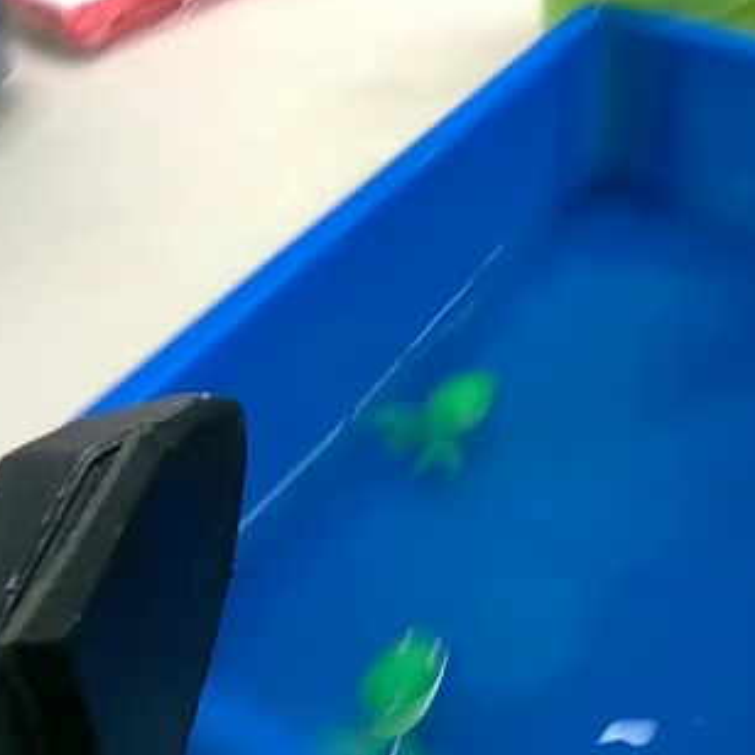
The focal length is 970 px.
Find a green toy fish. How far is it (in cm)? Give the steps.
Pixel: (454, 408)
Endpoints: (394, 450), (492, 406)
Span in pixels = sqrt((492 - 394)**2 + (450 - 406)**2) = 107 px
Physical span ~ 3.4 cm
Depth = focal length * physical span / span in pixels = 970 * 3.4 / 107 = 30.8 cm
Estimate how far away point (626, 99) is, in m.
0.347
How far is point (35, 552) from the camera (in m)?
0.063
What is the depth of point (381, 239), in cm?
26.7
